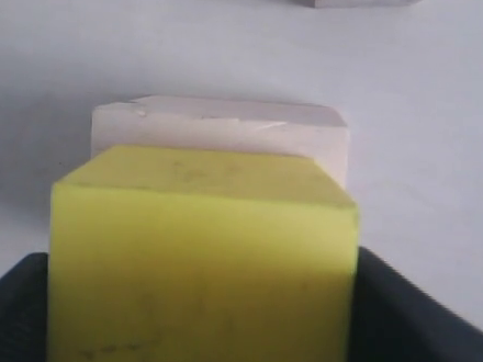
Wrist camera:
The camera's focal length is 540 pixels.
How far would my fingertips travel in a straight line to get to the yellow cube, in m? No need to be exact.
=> 0.02 metres.
